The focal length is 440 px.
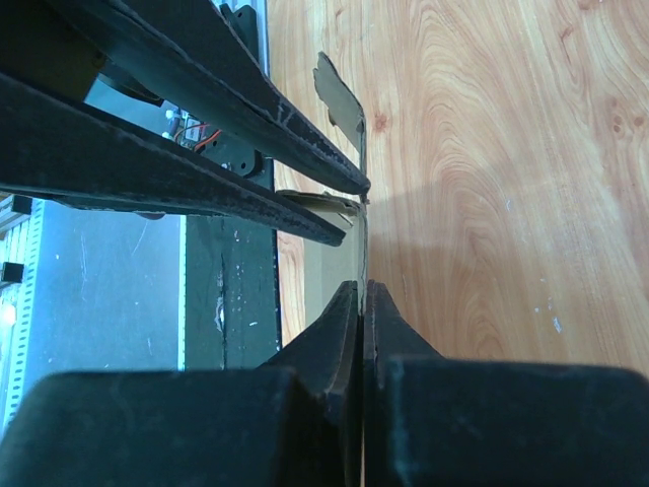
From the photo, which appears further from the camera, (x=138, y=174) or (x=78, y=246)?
(x=78, y=246)

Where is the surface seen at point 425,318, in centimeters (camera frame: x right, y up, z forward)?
(6.9, -5.0, 29.1)

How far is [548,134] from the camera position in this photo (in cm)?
26.2

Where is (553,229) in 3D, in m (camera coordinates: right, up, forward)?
(0.138, 0.008, 0.251)

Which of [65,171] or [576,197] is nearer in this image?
[65,171]

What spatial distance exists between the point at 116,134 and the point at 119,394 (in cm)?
5.5

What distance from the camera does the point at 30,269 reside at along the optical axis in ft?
2.239

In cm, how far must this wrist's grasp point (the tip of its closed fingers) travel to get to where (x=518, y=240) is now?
16.2

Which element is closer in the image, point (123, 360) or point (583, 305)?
point (583, 305)

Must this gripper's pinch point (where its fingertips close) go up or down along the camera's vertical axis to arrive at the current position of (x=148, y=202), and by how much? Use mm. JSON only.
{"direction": "up", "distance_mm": 25}

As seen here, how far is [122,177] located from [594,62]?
0.935 feet

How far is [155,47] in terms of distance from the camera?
77mm

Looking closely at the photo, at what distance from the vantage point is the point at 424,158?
1.032ft

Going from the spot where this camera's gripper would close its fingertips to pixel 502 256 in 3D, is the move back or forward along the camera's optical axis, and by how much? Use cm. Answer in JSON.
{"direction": "forward", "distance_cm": 11.7}

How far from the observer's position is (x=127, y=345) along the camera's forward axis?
49.3cm

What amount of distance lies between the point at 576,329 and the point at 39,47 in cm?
26.1

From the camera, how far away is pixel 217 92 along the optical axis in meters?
0.085

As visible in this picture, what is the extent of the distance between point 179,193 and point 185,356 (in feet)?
1.238

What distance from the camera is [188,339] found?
1.412 ft

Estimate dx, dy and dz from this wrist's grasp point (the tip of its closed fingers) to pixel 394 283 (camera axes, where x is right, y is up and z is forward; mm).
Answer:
(45, -12, 161)

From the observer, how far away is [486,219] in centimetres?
27.7

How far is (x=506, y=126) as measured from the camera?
280 mm

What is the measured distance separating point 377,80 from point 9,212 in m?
0.658

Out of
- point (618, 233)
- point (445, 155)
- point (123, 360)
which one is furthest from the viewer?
point (123, 360)

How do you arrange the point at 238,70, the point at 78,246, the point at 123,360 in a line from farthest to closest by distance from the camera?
the point at 78,246 > the point at 123,360 > the point at 238,70

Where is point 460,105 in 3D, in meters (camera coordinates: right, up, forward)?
(0.098, 0.099, 0.304)

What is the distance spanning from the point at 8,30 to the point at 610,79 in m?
0.286
